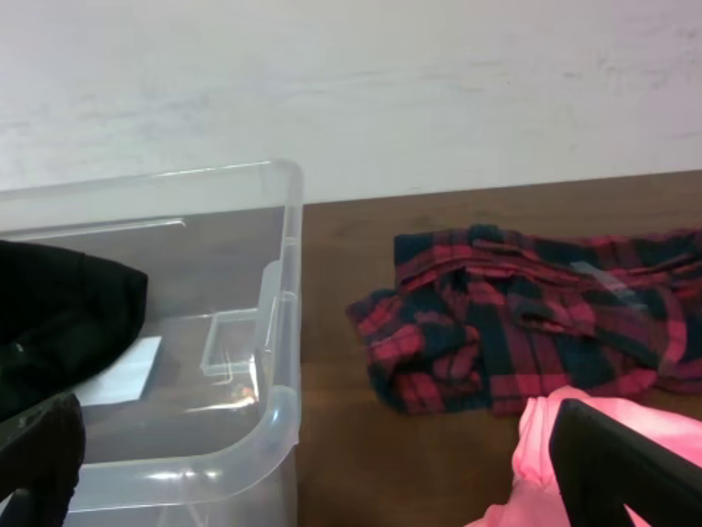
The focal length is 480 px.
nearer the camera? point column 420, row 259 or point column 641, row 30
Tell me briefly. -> It's point column 420, row 259.
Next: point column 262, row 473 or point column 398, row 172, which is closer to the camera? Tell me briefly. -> Point column 262, row 473 is nearer.
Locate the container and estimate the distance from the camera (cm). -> column 277, row 293, 22.0 centimetres
